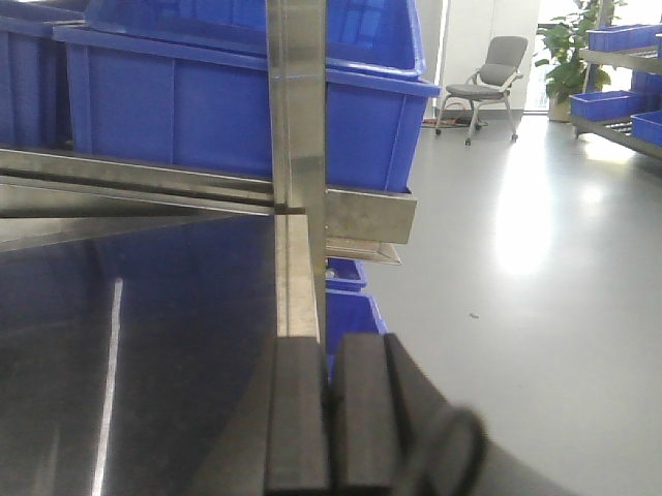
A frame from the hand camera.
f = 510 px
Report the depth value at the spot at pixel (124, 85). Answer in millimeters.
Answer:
Approximately 625 millimeters.
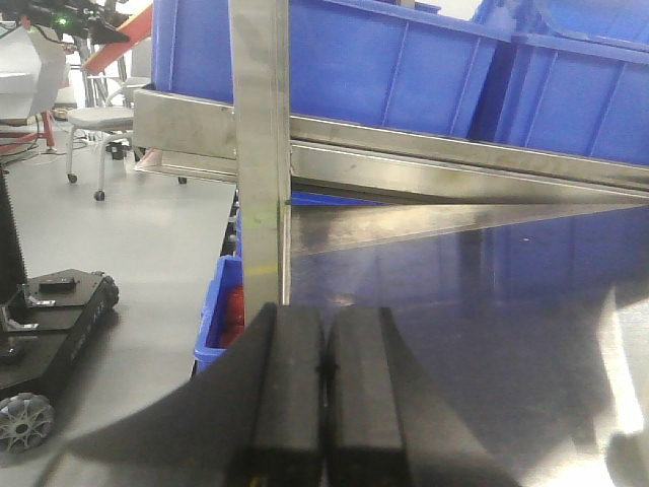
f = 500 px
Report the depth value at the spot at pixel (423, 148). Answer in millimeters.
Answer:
Approximately 660 millimeters.
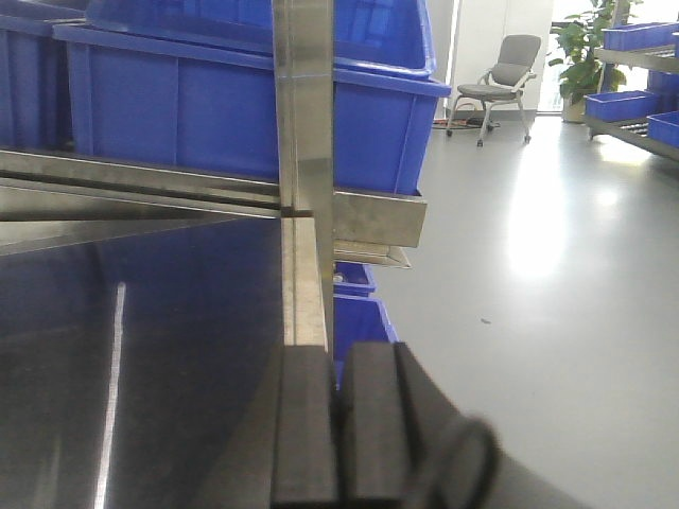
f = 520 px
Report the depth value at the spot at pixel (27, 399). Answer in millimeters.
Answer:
Approximately 320 millimeters.
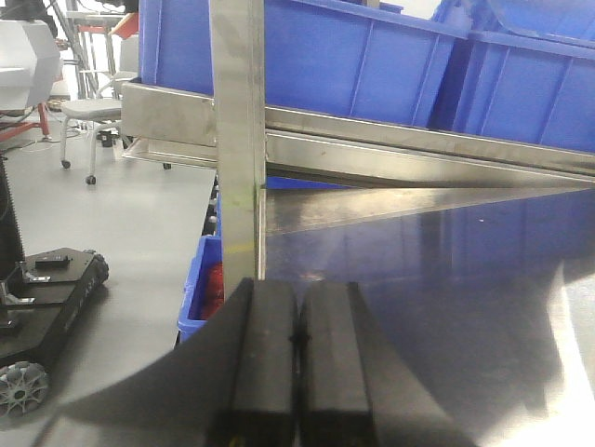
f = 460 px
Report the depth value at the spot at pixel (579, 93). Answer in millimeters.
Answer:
Approximately 692 millimeters.
